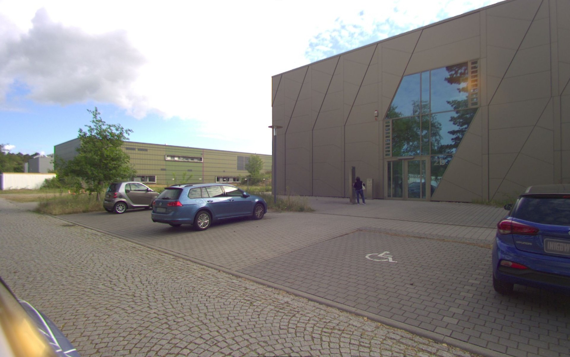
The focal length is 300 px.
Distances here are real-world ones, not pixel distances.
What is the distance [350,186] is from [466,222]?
696 centimetres

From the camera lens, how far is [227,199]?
33.8ft

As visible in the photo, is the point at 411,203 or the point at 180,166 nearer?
the point at 411,203

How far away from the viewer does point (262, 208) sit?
11.7m

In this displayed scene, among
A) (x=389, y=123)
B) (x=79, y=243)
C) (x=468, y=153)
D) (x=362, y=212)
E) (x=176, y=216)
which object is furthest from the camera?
(x=389, y=123)

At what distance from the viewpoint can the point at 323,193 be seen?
21696 mm

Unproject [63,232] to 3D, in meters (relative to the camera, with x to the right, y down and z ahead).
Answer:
(-6.93, 1.71, 9.46)

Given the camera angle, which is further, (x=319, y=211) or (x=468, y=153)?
(x=468, y=153)

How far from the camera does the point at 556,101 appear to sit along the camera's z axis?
1339cm

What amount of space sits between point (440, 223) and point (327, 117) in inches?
520

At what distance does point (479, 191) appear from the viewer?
15.3 meters

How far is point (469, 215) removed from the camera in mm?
11271

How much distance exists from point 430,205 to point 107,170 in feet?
60.4

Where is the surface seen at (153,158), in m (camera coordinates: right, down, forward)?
(-30.89, -4.53, 72.07)

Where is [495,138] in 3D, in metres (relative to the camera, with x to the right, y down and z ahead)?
(10.78, -1.90, 14.87)

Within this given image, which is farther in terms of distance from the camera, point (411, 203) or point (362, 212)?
point (411, 203)

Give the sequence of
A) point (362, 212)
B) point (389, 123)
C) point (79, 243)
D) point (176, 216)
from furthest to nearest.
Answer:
1. point (389, 123)
2. point (362, 212)
3. point (176, 216)
4. point (79, 243)

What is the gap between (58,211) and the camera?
1499 cm

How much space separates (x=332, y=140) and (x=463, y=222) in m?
12.3

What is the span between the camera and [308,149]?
2252cm

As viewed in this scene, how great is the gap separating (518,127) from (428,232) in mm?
10234

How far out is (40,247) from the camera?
23.2 feet

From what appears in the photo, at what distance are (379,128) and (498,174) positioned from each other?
6.77 m
